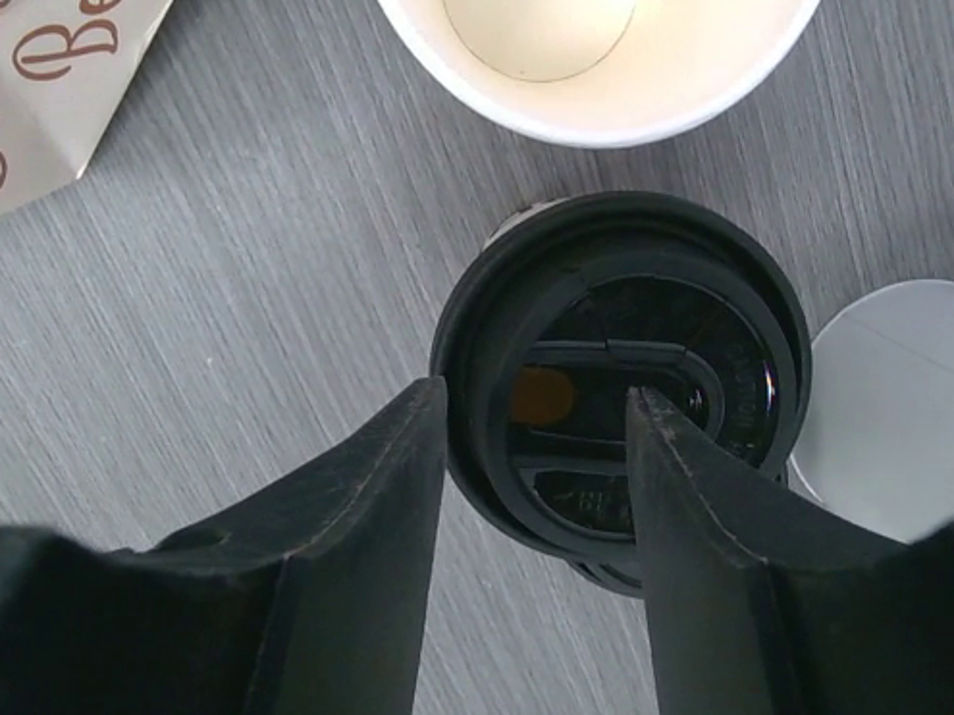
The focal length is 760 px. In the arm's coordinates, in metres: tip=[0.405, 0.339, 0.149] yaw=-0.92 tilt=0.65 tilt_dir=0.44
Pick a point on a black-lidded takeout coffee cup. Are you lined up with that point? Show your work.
Black-lidded takeout coffee cup: pixel (596, 297)
Where the gripper would land if it went straight down: (527, 386)
Error right in the image ≈ 0.012 m
Error up in the image ≈ 0.020 m
Image right, in the arm's axes = (cos(yaw), sin(yaw)) = (cos(-0.92), sin(-0.92)) = (0.606, -0.796)
Image up, in the arm's axes = (-sin(yaw), cos(yaw)) = (0.796, 0.606)
Move = error right × image right + error up × image up = 0.012 × (0.606, -0.796) + 0.020 × (0.796, 0.606) = (0.023, 0.003) m
Goal = tip + move = (0.405, 0.339) + (0.023, 0.003) = (0.428, 0.342) m
Distance to move = √(0.023² + 0.003²) = 0.023 m
Lined up (within 0.02 m)? 0.023 ≥ 0.02, so no
